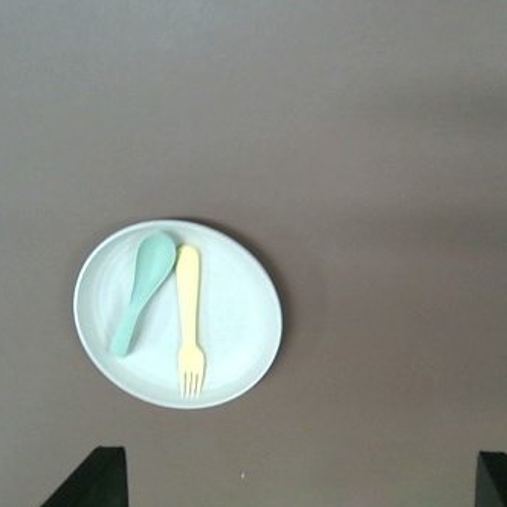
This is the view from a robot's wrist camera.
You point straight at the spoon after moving 160 millimetres left and 38 millimetres up.
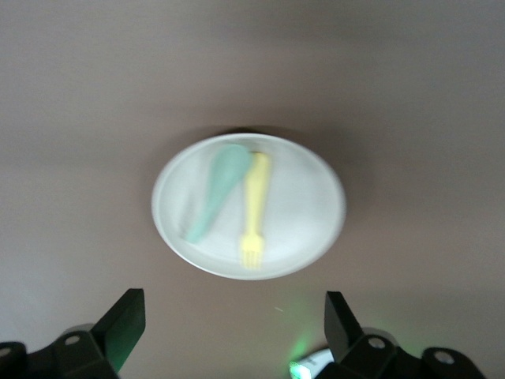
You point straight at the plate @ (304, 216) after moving 67 millimetres right and 18 millimetres up.
